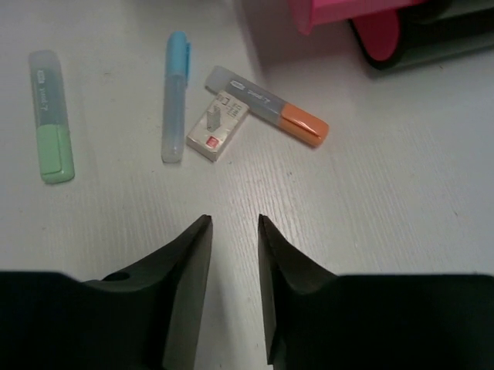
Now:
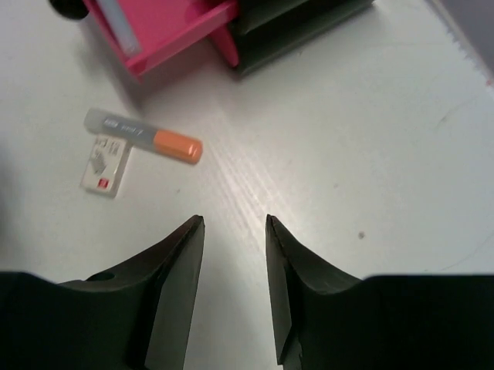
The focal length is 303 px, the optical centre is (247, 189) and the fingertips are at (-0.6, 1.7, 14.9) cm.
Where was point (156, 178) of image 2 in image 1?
[268, 153]
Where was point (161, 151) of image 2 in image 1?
[284, 125]
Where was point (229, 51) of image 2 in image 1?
[386, 40]
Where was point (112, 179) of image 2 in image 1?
[221, 141]
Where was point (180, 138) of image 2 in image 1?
[309, 116]
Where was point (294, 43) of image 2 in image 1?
[452, 53]
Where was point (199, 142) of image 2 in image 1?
[327, 126]
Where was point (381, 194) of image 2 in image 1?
out of view
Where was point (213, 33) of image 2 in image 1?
[376, 15]
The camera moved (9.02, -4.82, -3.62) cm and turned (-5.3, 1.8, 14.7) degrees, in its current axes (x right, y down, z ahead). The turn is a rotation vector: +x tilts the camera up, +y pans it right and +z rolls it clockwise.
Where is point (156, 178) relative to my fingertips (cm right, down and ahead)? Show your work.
Match in image 1: (268, 153)
Lens distortion: small
With the camera's turn undone = (268, 153) rotated by (5.3, -1.8, -14.7) degrees = (245, 122)
Shift in x = 245 - 156 = 89 px
Pixels from centre = 245 - 247 = -2 px
Depth = (focal length * move right - pixels from centre * move ahead) / shift = (303 * 9.02 - (-2) * (-3.62)) / 89 = (2733.06 - 7.24) / 89 = 2725.82 / 89 = 30.6 cm
Right of the camera = (x - centre x) * depth / focal length = (156 - 247) * 30.6 / 303 = -9.2 cm
Down from the camera = (y - centre y) * depth / focal length = (178 - 189) * 30.6 / 303 = -1.1 cm
Offset = (right, down, depth) - fingertips = (-9.2, -1.1, 30.6) - (-0.6, 1.7, 14.9) = (-8.6, -2.8, 15.7) cm
Between the fingers? no
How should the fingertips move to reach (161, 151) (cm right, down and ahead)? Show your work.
Match in image 1: (284, 125)
Lens distortion: small
With the camera's turn undone = (284, 125) rotated by (5.3, -1.8, -14.7) degrees = (254, 89)
Shift in x = 254 - 161 = 93 px
Pixels from centre = 254 - 247 = 7 px
Depth = (focal length * move right - pixels from centre * move ahead) / shift = (303 * 9.02 - 7 * (-3.62)) / 93 = (2733.06 - (-25.34)) / 93 = 2758.4 / 93 = 29.7 cm
Right of the camera = (x - centre x) * depth / focal length = (161 - 247) * 29.7 / 303 = -8.4 cm
Down from the camera = (y - centre y) * depth / focal length = (151 - 189) * 29.7 / 303 = -3.7 cm
Offset = (right, down, depth) - fingertips = (-8.4, -3.7, 29.7) - (-0.6, 1.7, 14.9) = (-7.8, -5.4, 14.8) cm
Between the fingers? no
